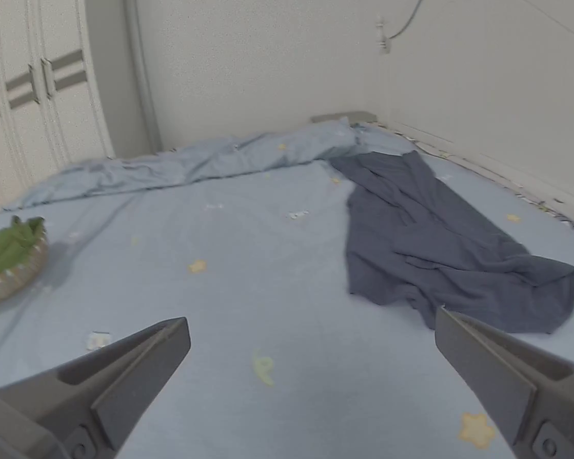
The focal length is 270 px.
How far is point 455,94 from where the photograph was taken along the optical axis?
0.670 metres

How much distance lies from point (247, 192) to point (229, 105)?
1267mm

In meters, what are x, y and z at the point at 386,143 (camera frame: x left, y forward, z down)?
(-0.375, 0.922, -0.316)

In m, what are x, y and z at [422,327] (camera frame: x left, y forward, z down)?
(-0.159, 0.290, 0.121)

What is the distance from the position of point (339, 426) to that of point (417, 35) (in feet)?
3.739

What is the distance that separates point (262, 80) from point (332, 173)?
4.073ft

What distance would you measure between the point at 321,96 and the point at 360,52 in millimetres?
413

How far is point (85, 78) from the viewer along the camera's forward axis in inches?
43.58

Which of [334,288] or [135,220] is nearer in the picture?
[334,288]

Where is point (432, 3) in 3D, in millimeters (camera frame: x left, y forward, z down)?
(-484, 610, -742)

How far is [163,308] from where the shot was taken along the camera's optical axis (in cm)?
37.8

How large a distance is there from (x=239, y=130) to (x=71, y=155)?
1.122 m

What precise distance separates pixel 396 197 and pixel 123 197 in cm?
83.4

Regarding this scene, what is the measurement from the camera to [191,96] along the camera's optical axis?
5.418 ft

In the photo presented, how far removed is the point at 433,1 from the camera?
1.985 ft

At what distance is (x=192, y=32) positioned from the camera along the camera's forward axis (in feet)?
4.678

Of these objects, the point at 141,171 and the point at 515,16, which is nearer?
the point at 515,16

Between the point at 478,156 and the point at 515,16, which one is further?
the point at 478,156

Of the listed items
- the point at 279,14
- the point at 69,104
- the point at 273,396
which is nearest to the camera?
the point at 273,396

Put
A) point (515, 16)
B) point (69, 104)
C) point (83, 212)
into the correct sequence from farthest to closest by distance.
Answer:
point (69, 104) → point (83, 212) → point (515, 16)

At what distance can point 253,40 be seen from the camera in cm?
148.3

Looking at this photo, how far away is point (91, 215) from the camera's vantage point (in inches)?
28.35

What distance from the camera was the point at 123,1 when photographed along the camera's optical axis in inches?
48.61
